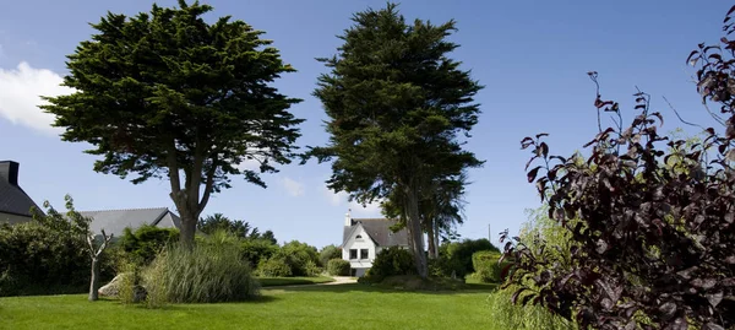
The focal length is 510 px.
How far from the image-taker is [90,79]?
20.1 metres

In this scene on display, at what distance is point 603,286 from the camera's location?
253cm

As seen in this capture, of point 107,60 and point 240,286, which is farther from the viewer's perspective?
point 107,60

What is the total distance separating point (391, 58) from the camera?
23234mm

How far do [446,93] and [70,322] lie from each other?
18059 millimetres

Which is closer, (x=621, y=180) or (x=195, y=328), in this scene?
(x=621, y=180)

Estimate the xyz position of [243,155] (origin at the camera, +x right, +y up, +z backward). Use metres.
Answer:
(-5.68, 0.45, -23.12)

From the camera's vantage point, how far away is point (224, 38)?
72.3ft

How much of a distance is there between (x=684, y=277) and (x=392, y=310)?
34.3ft

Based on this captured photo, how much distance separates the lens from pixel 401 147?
21.7 metres

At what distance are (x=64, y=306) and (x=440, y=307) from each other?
9.09 metres

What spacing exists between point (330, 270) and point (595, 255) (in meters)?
40.6

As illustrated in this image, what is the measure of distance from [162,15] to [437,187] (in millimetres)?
15073

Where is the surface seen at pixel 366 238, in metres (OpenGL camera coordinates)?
(-0.06, -7.64, -52.56)

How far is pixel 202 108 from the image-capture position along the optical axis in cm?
1983

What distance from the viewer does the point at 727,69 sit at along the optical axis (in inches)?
107

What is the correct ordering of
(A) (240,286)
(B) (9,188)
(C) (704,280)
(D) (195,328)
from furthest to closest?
1. (B) (9,188)
2. (A) (240,286)
3. (D) (195,328)
4. (C) (704,280)

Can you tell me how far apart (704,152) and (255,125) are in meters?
20.1

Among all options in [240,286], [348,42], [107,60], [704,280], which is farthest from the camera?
[348,42]

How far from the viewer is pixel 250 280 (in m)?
14.5

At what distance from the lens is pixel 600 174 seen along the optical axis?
2500 mm

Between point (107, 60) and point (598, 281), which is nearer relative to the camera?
point (598, 281)

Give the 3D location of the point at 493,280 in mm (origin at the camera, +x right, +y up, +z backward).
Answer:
(6896, -6324, -27781)
